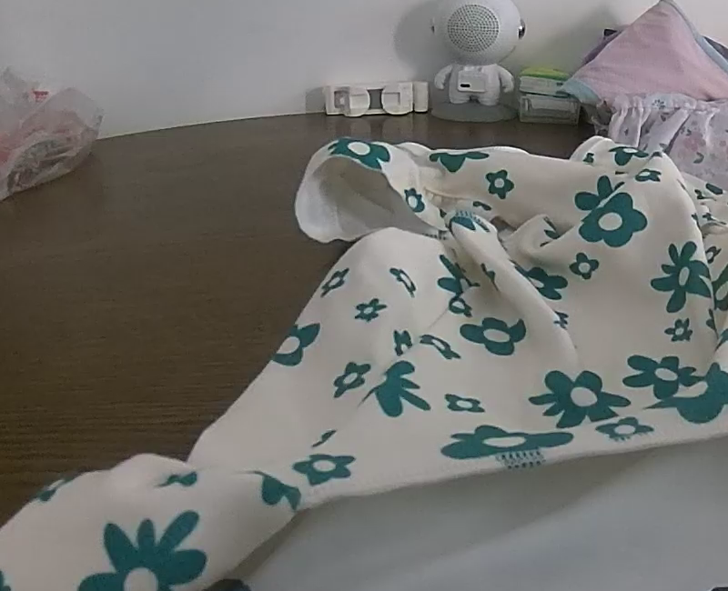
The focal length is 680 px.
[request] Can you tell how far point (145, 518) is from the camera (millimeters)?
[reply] 130
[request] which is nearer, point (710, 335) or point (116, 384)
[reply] point (710, 335)
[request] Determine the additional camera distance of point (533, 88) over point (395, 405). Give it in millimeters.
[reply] 408
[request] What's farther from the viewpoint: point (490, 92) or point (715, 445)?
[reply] point (490, 92)
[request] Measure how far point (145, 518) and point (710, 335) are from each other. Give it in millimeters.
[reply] 189
